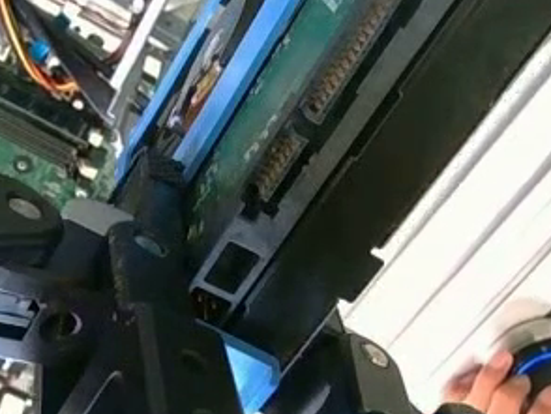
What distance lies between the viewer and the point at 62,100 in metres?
0.398

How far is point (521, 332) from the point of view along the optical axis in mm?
518

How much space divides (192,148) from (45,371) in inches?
2.61

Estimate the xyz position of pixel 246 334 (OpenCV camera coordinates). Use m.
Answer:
(-0.005, 0.023, 0.132)

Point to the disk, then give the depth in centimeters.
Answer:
(325, 70), 11.9 centimeters

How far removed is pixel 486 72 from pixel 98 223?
6.6 cm

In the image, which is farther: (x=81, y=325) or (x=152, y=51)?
(x=152, y=51)

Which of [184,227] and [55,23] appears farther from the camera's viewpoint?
[55,23]

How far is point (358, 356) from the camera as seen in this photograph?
0.127 meters

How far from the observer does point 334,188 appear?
12.2cm

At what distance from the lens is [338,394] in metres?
0.121

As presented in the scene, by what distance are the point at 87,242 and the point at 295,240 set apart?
1.36 inches

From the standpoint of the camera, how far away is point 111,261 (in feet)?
0.376

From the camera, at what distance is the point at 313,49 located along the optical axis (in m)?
0.124

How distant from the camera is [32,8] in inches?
13.55

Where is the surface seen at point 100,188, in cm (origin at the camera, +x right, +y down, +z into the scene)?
(-10.5, -1.1, 43.8)

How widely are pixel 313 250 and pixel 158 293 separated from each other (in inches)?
1.14

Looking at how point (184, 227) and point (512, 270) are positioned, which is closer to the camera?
point (184, 227)
